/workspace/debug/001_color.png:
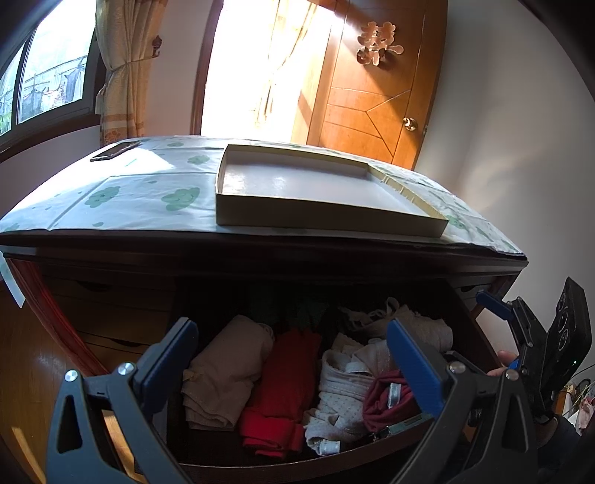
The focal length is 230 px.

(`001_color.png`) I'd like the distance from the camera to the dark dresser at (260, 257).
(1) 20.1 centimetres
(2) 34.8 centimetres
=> (1) 20.1 centimetres
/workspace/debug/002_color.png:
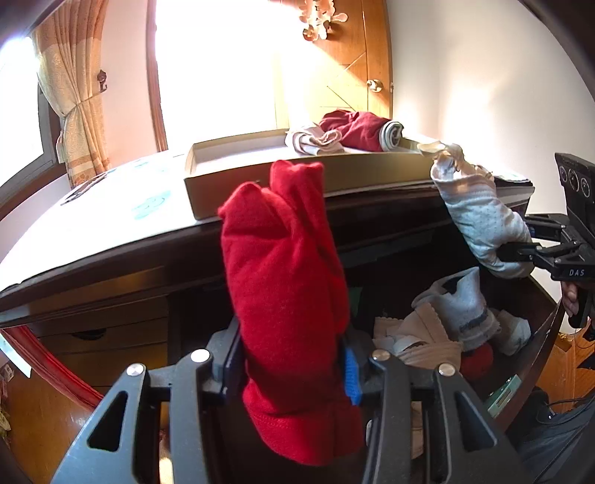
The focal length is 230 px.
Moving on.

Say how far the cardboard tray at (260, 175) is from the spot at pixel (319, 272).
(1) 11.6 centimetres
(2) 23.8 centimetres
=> (1) 11.6 centimetres
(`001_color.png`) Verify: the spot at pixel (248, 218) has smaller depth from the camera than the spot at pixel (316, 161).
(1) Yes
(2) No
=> (1) Yes
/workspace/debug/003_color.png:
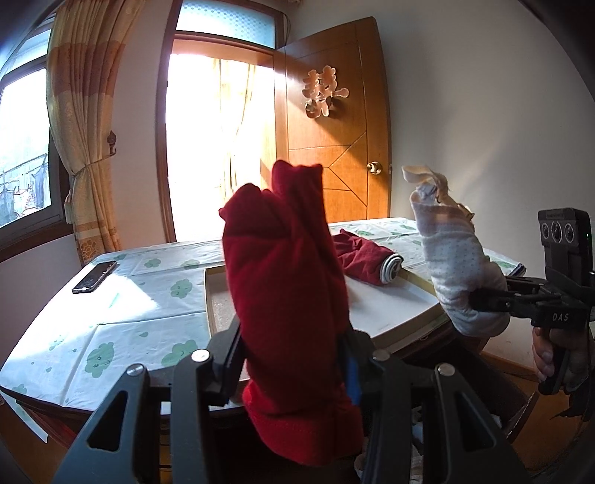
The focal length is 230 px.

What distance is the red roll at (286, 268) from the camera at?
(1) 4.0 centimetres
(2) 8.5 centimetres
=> (2) 8.5 centimetres
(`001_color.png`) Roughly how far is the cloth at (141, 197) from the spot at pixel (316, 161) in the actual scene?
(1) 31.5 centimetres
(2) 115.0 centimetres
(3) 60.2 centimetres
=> (1) 31.5 centimetres
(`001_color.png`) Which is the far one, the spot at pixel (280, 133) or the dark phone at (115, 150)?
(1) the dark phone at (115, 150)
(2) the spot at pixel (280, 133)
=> (2) the spot at pixel (280, 133)
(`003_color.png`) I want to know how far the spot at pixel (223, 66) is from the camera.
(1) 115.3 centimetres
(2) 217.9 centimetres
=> (2) 217.9 centimetres
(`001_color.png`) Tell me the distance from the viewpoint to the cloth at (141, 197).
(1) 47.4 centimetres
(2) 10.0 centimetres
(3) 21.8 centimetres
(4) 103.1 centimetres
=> (3) 21.8 centimetres
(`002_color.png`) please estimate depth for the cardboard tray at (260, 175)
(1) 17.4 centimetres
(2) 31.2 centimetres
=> (1) 17.4 centimetres
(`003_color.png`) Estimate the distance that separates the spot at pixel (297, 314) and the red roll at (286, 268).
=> 1.8 centimetres
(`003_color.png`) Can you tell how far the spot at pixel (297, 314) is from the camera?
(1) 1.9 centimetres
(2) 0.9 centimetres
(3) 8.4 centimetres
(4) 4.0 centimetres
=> (3) 8.4 centimetres
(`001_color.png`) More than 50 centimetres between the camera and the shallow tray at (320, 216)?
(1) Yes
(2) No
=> (2) No
